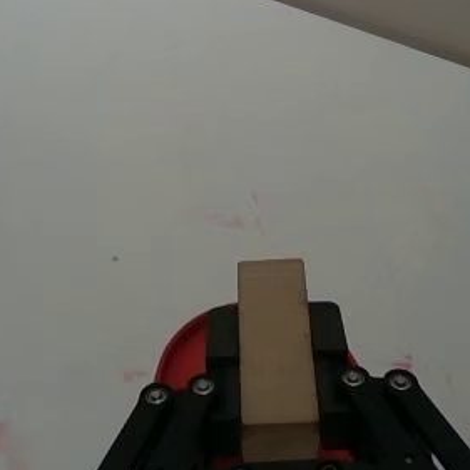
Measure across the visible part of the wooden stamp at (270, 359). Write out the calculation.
True size: about 1.7 cm
Edge pixels: (240, 361), (313, 358)
Apparent size = sqrt((313 - 240)^2 + (361 - 358)^2) = 73 px
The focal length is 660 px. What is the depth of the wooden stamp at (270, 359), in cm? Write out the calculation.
Distance from the camera = focal length * true size / apparent size = 660 * 1.7 / 73 = 15.4 cm
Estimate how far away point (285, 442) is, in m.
0.141
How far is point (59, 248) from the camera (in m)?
0.246
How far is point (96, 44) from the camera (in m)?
0.336
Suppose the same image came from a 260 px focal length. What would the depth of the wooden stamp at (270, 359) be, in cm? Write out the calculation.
Distance from the camera = focal length * true size / apparent size = 260 * 1.7 / 73 = 6.1 cm
